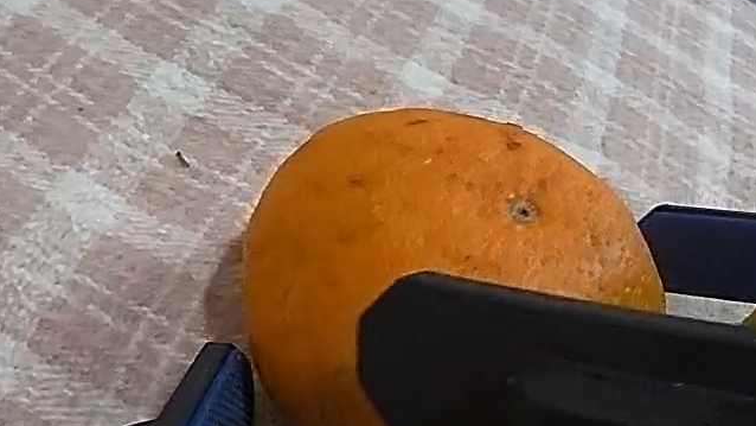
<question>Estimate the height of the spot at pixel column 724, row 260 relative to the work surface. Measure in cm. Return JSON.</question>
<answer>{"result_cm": 3.5}</answer>
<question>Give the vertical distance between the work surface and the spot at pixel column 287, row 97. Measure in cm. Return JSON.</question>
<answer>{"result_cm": 0.0}</answer>
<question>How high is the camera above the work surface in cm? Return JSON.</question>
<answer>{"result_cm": 12.6}</answer>
